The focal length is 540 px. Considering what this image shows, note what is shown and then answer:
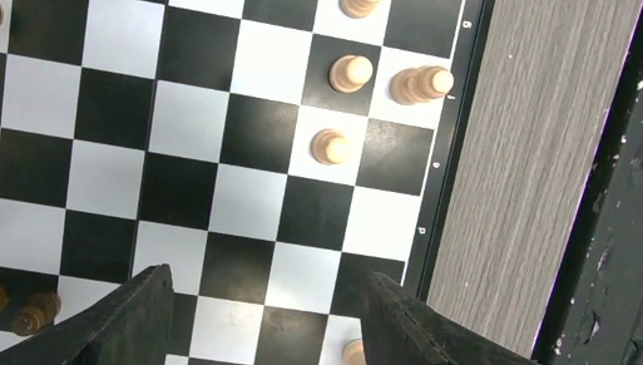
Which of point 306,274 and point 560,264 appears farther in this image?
point 560,264

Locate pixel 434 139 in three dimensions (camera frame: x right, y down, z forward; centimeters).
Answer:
(5.1, -1.9, 25.7)

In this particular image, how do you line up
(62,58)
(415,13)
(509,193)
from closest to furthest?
1. (62,58)
2. (415,13)
3. (509,193)

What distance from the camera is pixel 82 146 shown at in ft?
0.763

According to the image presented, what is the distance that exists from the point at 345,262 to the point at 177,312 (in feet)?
0.273

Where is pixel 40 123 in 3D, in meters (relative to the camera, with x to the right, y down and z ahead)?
(-0.123, -0.026, 0.229)

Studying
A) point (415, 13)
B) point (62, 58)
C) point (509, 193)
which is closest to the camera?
point (62, 58)

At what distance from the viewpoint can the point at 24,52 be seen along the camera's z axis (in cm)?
22.4

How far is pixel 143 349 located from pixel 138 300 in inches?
0.45

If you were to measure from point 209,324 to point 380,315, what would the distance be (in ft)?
0.498

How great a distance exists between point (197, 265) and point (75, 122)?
84mm

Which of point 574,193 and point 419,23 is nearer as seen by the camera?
point 419,23

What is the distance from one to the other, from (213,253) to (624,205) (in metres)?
0.213

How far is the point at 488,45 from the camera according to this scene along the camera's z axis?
272mm

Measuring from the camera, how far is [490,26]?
271 mm

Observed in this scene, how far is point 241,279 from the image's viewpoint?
0.824 ft

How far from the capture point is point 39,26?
22.4cm

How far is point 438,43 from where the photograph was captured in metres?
0.251

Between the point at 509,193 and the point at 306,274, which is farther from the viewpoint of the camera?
the point at 509,193

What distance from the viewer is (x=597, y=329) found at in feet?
0.988

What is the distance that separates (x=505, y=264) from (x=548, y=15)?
124 millimetres

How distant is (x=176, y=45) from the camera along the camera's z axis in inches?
9.20

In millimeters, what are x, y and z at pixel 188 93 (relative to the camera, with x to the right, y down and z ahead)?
(-59, -39, 237)
